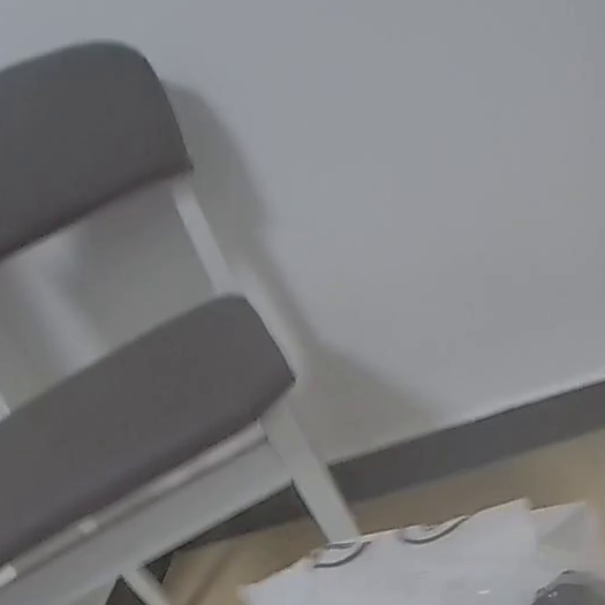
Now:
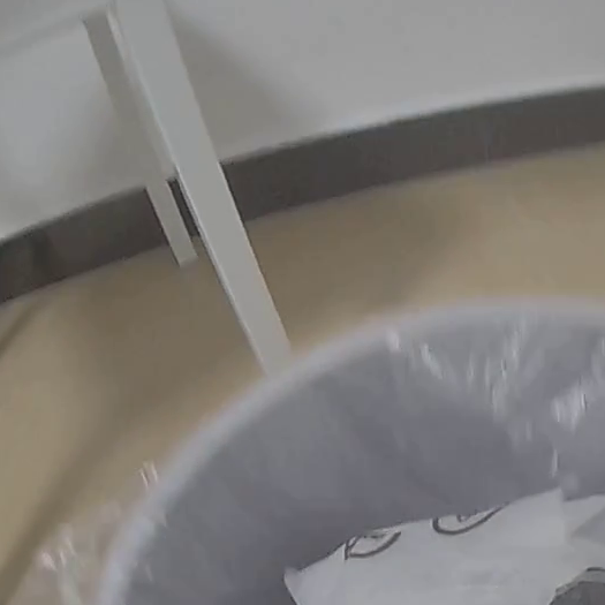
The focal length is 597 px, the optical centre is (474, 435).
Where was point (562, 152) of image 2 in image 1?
out of view
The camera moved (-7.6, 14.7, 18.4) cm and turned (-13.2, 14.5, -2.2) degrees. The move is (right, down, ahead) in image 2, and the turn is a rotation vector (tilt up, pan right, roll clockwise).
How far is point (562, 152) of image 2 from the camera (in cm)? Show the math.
Match in image 1: out of view, so can't triangulate
Depth by eye ≈ 81.2 cm
